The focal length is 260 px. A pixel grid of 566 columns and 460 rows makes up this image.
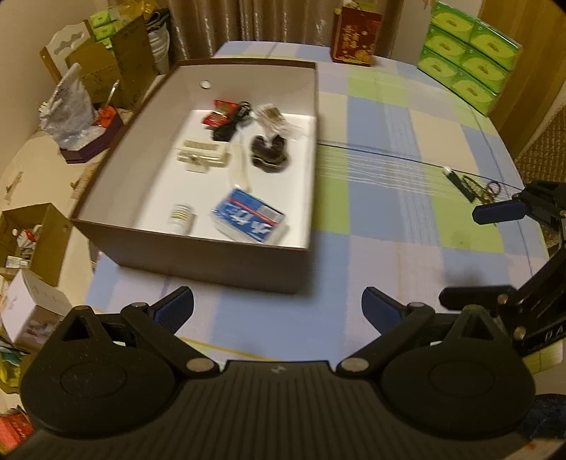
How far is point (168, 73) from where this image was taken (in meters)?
0.382

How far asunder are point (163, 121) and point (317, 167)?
278 mm

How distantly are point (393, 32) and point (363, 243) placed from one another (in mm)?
1612

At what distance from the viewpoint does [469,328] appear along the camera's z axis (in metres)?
0.074

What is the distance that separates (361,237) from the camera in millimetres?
365

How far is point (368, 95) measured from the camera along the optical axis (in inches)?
21.50

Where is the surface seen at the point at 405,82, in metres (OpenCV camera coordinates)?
(0.354, -0.398, 0.598)

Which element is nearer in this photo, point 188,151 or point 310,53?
point 188,151

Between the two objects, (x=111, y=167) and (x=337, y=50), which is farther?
(x=337, y=50)

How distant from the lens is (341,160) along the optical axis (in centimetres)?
43.6

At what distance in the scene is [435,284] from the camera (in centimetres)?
32.2

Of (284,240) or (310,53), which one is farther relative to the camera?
(310,53)

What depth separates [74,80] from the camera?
2.360 feet

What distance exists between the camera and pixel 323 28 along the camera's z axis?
1.308 m

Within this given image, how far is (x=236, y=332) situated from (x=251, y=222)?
136 millimetres

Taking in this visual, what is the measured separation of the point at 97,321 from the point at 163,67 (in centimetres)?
179.1

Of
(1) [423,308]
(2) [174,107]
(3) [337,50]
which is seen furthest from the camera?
(3) [337,50]

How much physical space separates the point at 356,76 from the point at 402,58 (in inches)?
35.63

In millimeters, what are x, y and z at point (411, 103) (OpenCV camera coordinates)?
(329, -303, 544)

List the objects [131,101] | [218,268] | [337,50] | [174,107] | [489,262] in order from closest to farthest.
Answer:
[218,268] → [489,262] → [174,107] → [337,50] → [131,101]

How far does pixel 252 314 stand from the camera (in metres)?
0.304

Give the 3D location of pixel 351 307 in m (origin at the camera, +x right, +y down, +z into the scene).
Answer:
(0.091, 0.103, 0.312)

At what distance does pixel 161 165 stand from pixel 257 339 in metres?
0.324
